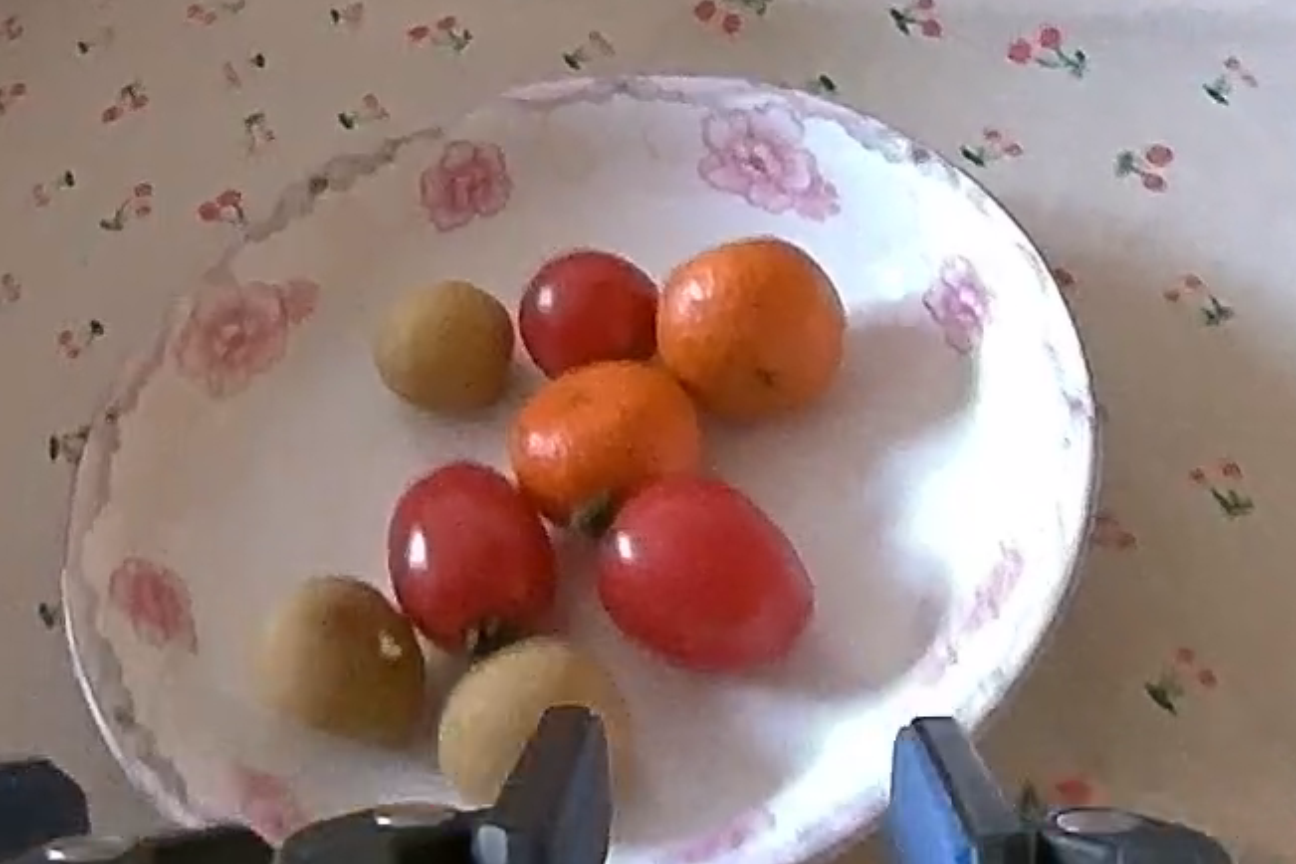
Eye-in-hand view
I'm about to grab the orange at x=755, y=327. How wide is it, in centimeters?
3.4 centimeters
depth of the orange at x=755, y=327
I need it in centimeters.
26.7 centimeters
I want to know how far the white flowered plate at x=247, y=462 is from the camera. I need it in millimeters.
284 millimeters
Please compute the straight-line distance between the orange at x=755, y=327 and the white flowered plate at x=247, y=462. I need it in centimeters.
10.5 centimeters
